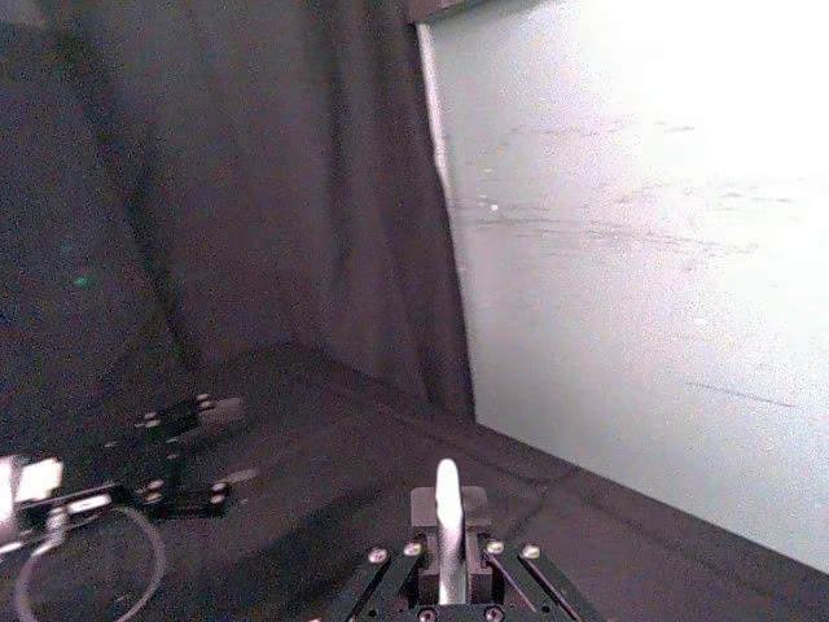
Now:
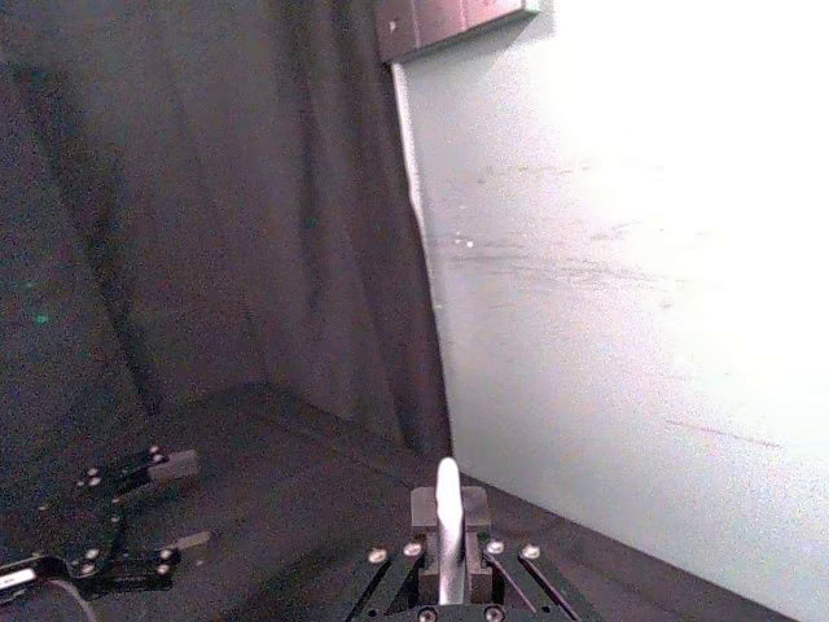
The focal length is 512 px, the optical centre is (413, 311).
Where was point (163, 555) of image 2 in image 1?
[216, 487]
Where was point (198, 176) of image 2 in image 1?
[230, 141]
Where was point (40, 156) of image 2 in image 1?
[82, 123]
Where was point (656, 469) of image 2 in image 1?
[672, 427]
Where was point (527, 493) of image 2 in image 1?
[546, 449]
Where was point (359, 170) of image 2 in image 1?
[385, 133]
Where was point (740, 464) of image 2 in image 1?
[754, 422]
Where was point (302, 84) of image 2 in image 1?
[328, 47]
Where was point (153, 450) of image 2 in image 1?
[201, 397]
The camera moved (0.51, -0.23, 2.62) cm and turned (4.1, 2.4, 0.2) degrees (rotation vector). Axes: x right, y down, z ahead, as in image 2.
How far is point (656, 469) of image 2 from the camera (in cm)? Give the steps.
Match in image 1: (672, 427)
Lens distortion: small
Corrected for the turn = (672, 427) rotated by (-4.1, -2.4, -0.2) degrees = (651, 463)
Parallax in y = 463 - 469 = -6 px, too small to triangulate
Estimated depth ≈ 71.1 cm
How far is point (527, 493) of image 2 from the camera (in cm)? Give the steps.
Match in image 1: (546, 449)
Lens distortion: small
Corrected for the turn = (546, 449) rotated by (-4.1, -2.4, -0.2) degrees = (527, 487)
Parallax in y = 487 - 493 = -6 px, too small to triangulate
Estimated depth ≈ 90.2 cm
